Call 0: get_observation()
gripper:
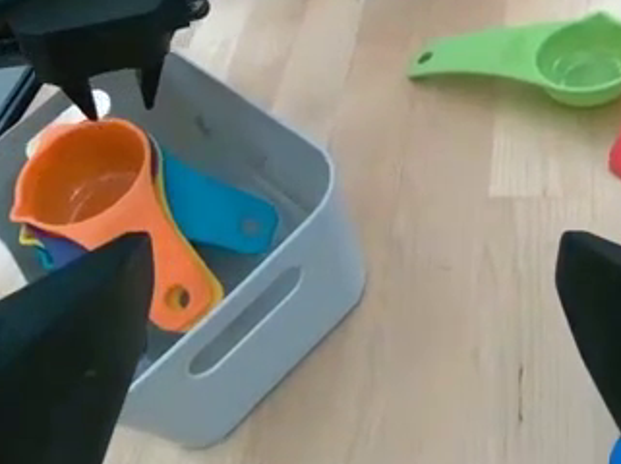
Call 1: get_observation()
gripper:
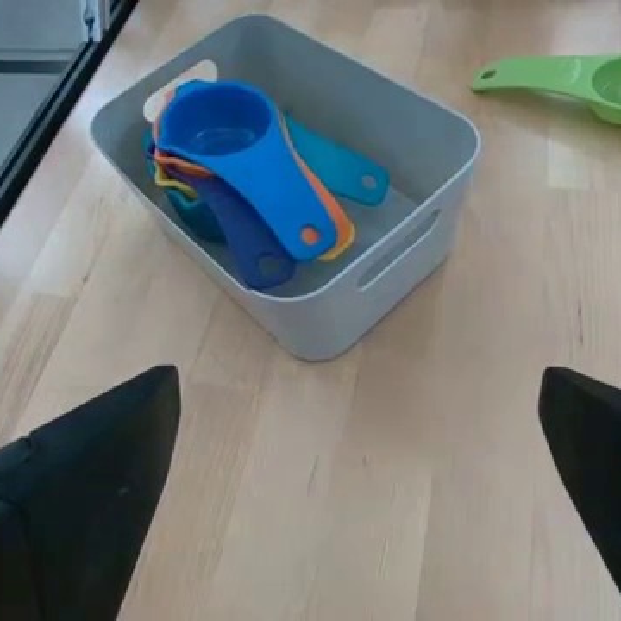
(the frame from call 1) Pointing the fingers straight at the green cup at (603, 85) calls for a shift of 18.2 centimetres right and 6.3 centimetres up.
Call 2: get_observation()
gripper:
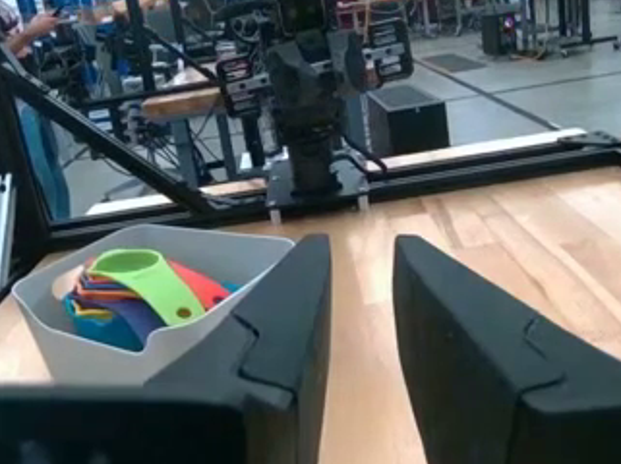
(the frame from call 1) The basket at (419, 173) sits 32.5 centimetres from the camera.
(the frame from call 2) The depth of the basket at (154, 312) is 43.5 centimetres.
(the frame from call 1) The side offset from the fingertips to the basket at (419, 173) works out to 5.6 centimetres right.
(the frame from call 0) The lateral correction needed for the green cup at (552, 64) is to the right.
